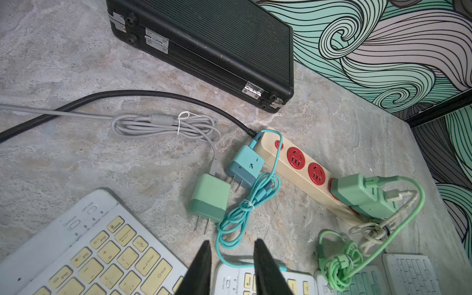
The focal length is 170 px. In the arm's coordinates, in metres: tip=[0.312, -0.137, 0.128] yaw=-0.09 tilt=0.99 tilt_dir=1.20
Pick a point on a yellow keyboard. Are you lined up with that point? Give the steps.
Yellow keyboard: at (117, 261)
Where the gripper would land, going straight down: (193, 242)
Error right in the picture ≈ -0.073 m
Error up in the picture ≈ -0.015 m
Picture right, in the arm's axes = (cos(yaw), sin(yaw)) = (cos(-0.09), sin(-0.09)) = (0.996, -0.090)
Picture up, in the arm's axes = (-sin(yaw), cos(yaw)) = (0.090, 0.996)
Move = error right · picture right + error up · picture up = -0.073 · (0.996, -0.090) + (-0.015) · (0.090, 0.996) = (-0.074, -0.008) m
Target = tip + move = (0.312, -0.137) + (-0.074, -0.008) = (0.238, -0.145) m
Length of the move = √((-0.074)² + (-0.008)²) = 0.074 m
Lined up (within 0.02 m)? 0.074 ≥ 0.02, so no
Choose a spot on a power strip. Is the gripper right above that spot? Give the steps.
Power strip: at (297, 167)
Where the gripper would land, going straight down: (193, 242)
Error right in the picture ≈ 0.153 m
Error up in the picture ≈ 0.099 m
Picture right, in the arm's axes = (cos(yaw), sin(yaw)) = (cos(-0.09), sin(-0.09)) = (0.996, -0.090)
Picture up, in the arm's axes = (-sin(yaw), cos(yaw)) = (0.090, 0.996)
Move = error right · picture right + error up · picture up = 0.153 · (0.996, -0.090) + 0.099 · (0.090, 0.996) = (0.161, 0.085) m
Target = tip + move = (0.312, -0.137) + (0.161, 0.085) = (0.473, -0.052) m
Length of the move = √(0.161² + 0.085²) = 0.182 m
Lined up (within 0.02 m)? 0.182 ≥ 0.02, so no
